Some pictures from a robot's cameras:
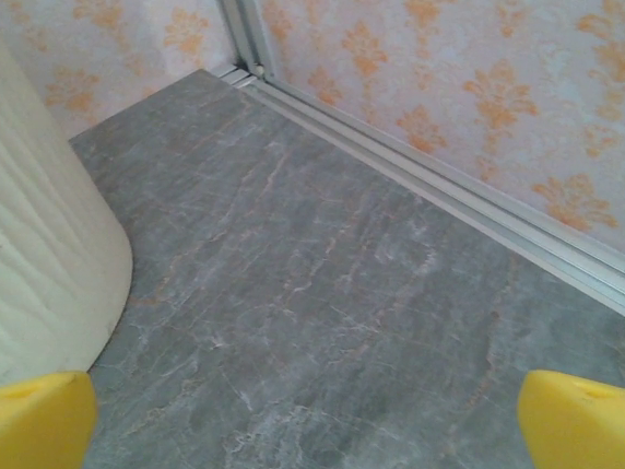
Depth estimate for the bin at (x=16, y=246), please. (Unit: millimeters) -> Approximately 195 mm
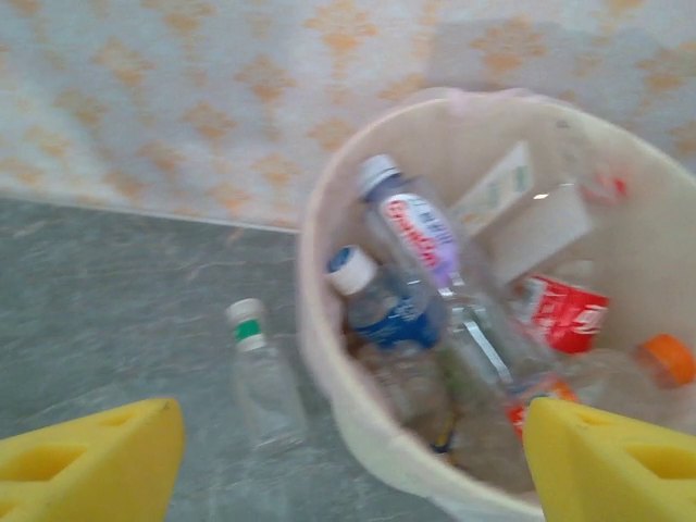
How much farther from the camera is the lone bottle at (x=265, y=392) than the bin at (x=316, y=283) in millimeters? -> Approximately 211 mm
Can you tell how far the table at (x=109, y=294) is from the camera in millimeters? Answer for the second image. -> Approximately 523 mm
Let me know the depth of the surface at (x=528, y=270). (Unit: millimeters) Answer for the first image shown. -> Approximately 247 mm
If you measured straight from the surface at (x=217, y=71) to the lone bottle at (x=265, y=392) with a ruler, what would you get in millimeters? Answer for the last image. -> Approximately 320 mm
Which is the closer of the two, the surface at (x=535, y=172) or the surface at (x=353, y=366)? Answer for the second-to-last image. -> The surface at (x=353, y=366)
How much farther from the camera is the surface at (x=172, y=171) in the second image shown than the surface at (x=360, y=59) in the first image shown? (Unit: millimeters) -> 141 mm
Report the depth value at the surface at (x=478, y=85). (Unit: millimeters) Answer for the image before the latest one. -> Approximately 308 mm
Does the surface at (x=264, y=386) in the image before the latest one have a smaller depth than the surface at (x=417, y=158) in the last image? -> Yes
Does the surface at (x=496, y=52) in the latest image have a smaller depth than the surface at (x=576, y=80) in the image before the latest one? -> No
